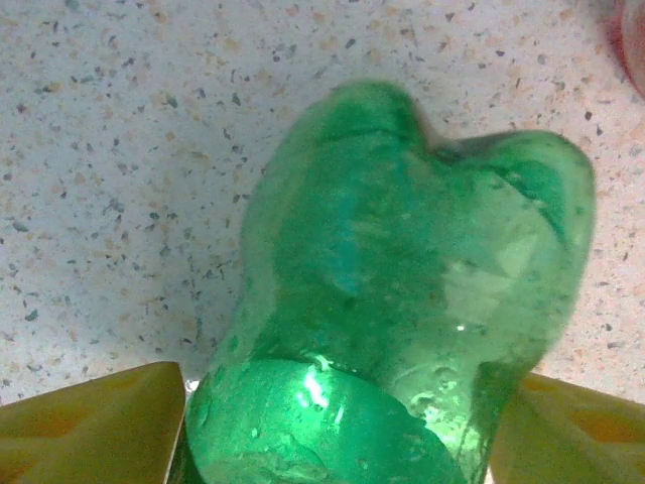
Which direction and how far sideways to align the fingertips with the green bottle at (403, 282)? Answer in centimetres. right by 1.4 centimetres
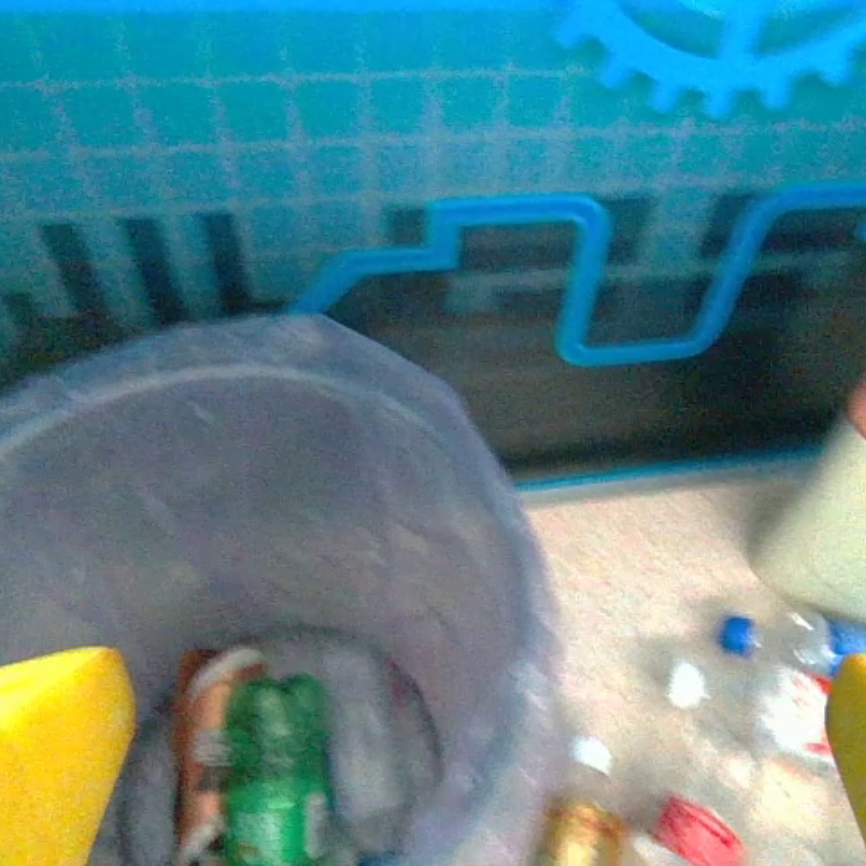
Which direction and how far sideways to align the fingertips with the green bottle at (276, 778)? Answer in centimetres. left by 12.1 centimetres
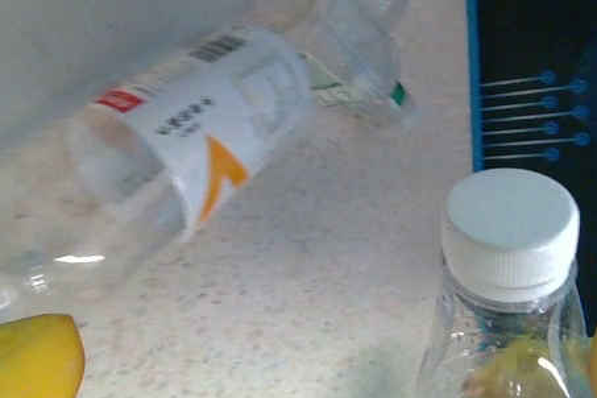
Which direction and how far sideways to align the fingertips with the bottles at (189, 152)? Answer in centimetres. left by 5.4 centimetres
